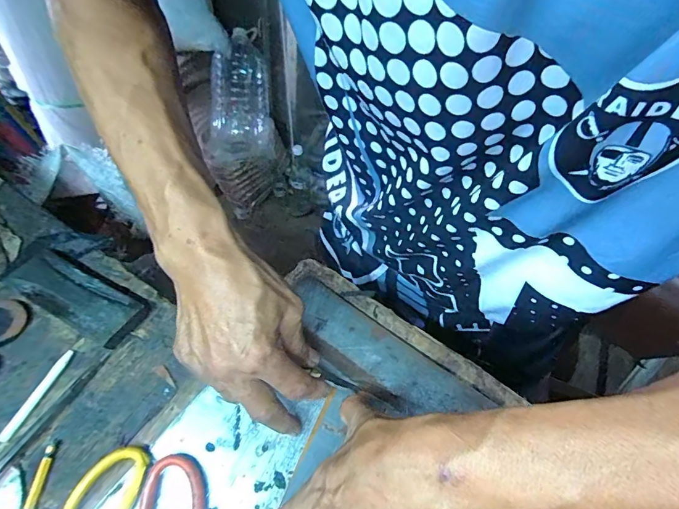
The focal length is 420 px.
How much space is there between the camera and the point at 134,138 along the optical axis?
0.992ft

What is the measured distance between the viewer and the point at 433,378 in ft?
1.161

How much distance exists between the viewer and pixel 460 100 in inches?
7.38

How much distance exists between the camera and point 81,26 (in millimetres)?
302

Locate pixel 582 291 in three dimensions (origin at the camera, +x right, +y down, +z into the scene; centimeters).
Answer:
(15.4, 2.4, 25.0)

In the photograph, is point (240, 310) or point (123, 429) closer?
point (240, 310)

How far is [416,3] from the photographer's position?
0.548 feet

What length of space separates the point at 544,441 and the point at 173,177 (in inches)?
10.61

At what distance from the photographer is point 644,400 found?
175mm

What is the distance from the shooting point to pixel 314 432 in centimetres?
34.5

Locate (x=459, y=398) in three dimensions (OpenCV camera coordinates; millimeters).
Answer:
(102, 121, 344)

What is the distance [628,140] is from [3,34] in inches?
76.12

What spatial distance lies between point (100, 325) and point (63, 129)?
5.266ft

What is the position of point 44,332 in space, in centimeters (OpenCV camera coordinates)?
(-29.4, 7.9, 45.6)

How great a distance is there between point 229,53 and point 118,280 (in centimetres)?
128.4

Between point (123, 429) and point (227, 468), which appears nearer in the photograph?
point (227, 468)

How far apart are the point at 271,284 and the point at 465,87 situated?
0.595 ft

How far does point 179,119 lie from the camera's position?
0.326 m

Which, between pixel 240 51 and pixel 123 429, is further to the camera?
pixel 240 51

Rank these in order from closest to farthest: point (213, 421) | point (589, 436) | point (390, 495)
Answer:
1. point (589, 436)
2. point (390, 495)
3. point (213, 421)

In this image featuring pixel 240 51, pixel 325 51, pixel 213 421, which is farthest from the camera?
pixel 240 51

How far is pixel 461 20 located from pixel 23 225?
0.595 metres

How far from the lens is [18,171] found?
0.767 metres
